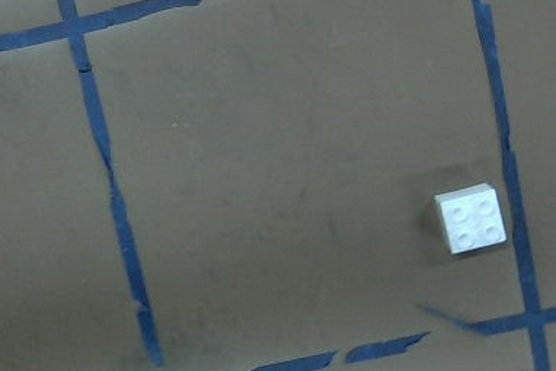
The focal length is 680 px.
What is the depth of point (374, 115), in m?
0.384
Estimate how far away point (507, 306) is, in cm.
39.2
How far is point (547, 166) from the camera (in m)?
0.383
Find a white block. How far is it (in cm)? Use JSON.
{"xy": [472, 214], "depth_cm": 38.6}
